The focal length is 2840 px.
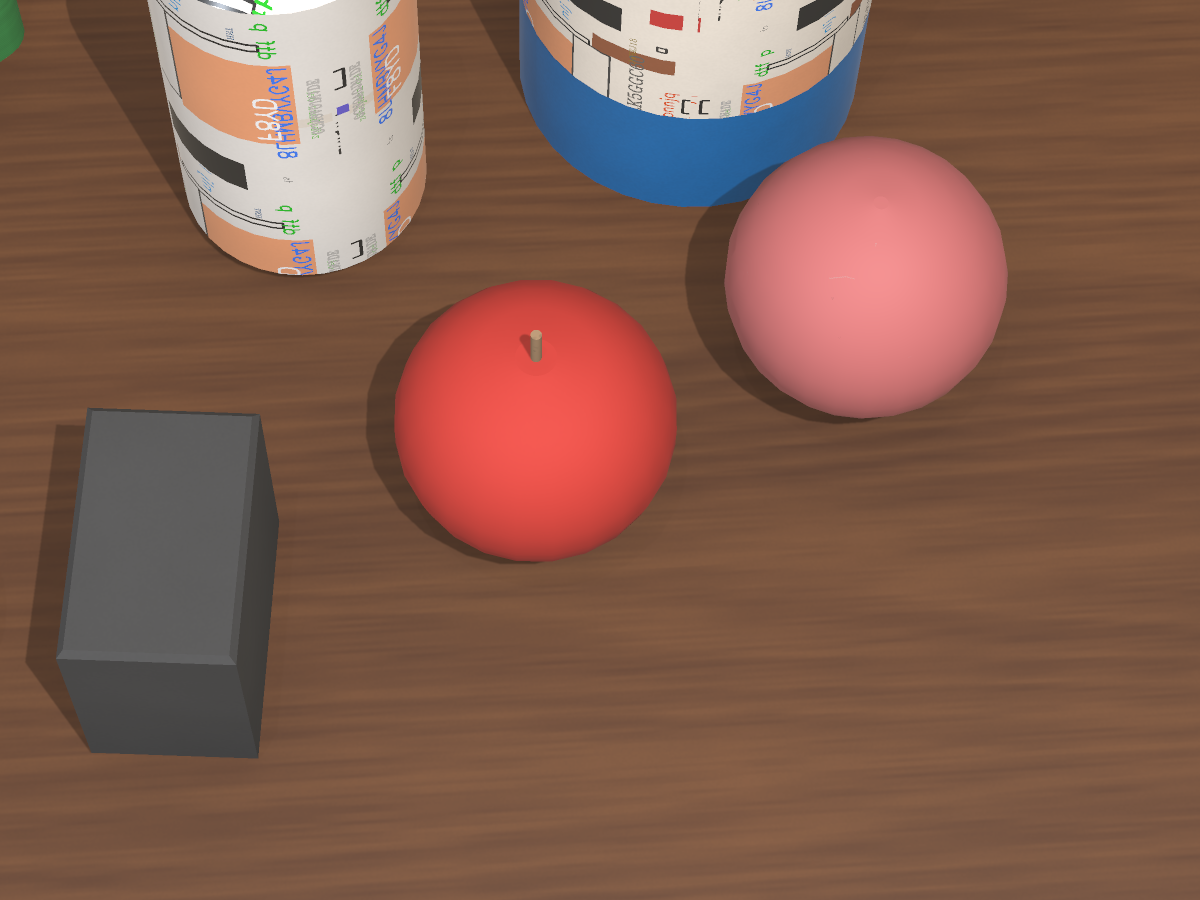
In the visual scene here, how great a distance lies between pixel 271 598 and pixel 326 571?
0.051 ft

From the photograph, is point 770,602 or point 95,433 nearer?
point 95,433

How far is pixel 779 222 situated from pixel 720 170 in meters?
0.059

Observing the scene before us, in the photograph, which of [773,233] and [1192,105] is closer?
[773,233]

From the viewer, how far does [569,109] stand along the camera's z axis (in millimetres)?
705

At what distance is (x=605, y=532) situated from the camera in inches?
25.46

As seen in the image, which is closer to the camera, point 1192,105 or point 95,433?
point 95,433

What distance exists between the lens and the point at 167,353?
2.292ft

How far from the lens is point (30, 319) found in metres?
0.702

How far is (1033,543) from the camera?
0.680m

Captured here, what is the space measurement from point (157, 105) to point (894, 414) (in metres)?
0.209

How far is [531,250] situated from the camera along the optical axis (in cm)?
71.4

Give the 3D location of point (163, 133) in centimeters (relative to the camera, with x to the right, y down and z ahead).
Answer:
(-11.2, -8.1, 72.8)

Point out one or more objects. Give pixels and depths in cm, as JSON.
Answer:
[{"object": "ball", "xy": [866, 277], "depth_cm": 64.1}]

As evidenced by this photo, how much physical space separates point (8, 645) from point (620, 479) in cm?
15.0

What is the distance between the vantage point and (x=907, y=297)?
642 millimetres

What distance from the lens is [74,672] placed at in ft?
1.990

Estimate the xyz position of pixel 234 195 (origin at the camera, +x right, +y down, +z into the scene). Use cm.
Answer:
(-8.7, -6.0, 67.6)
